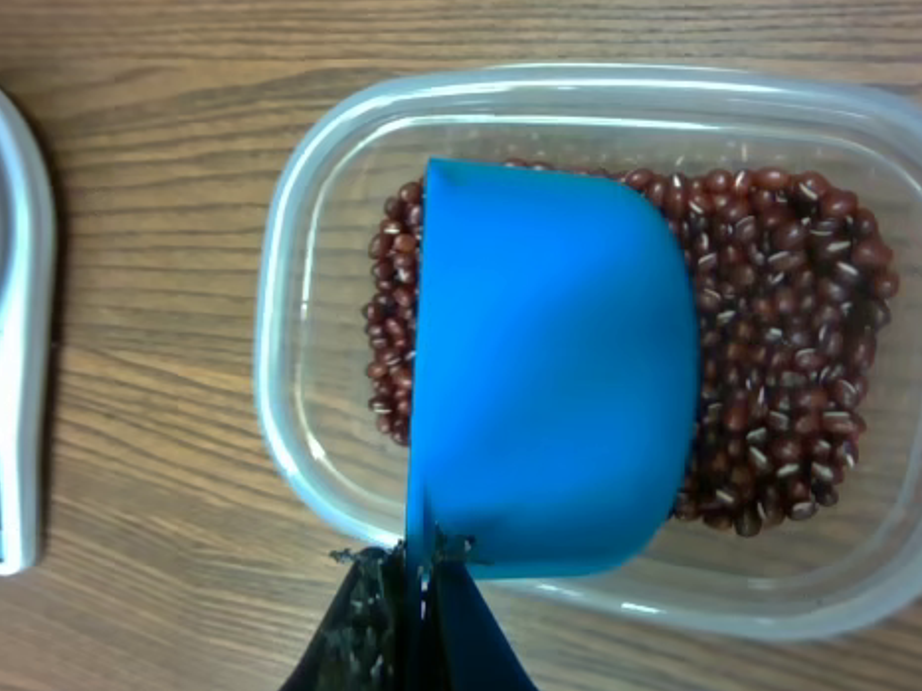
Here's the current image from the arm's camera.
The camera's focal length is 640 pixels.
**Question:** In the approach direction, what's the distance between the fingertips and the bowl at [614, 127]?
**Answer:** 8.4cm

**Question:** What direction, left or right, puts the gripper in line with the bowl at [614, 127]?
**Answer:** Right

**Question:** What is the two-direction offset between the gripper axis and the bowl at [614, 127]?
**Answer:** Right 4.3cm, then up 5.6cm

